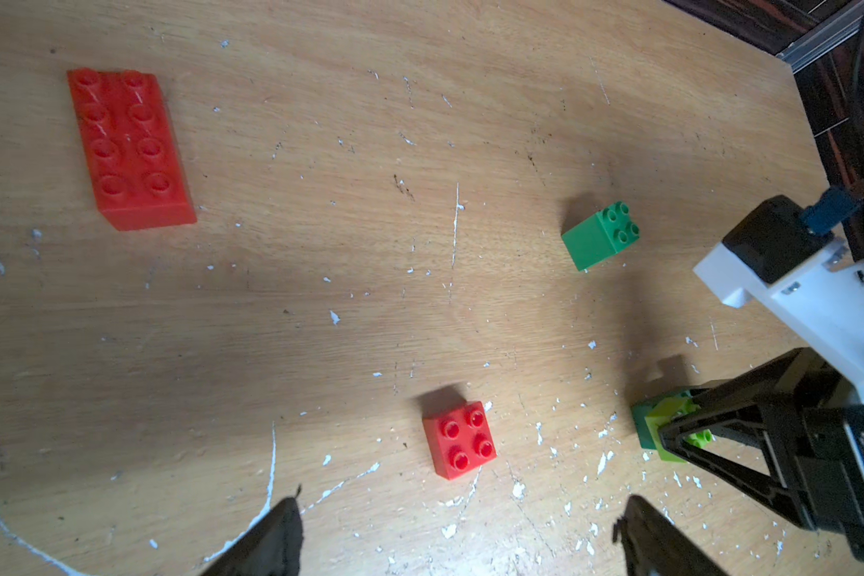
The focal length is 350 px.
Check the distance from my fingertips to the green brick at 606,232. (Unit: inches) Digits only. Answer: 8.7
